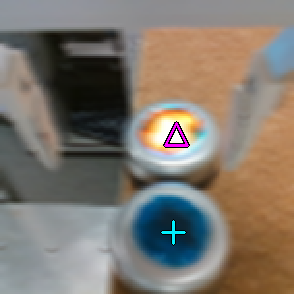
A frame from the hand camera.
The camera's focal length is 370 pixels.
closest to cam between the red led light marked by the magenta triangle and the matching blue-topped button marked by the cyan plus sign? The matching blue-topped button.
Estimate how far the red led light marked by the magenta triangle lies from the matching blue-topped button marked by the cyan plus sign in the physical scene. 3 inches.
